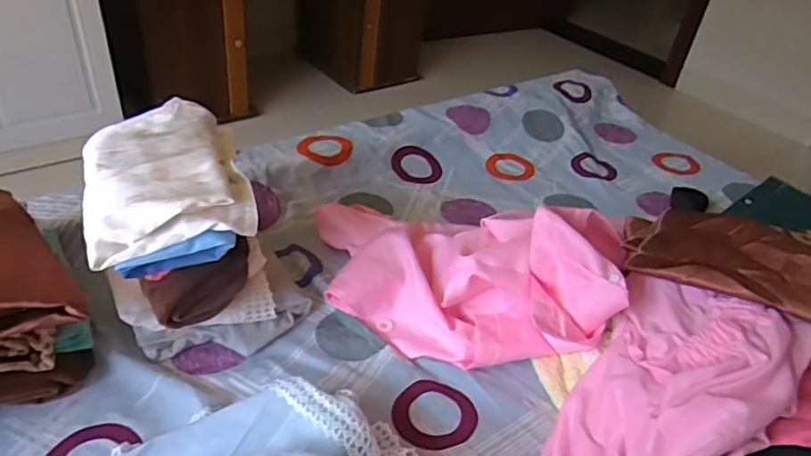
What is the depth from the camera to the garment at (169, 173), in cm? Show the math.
Edge pixels: (82, 224), (252, 185)
True size across the line of sight ≈ 19.9 cm
Size in pixels = sqrt((252 - 82)^2 + (224 - 185)^2) = 174 px
Focal length ≈ 580 px
Distance from the camera = focal length * true size / size in pixels = 580 * 19.9 / 174 = 66.3 cm
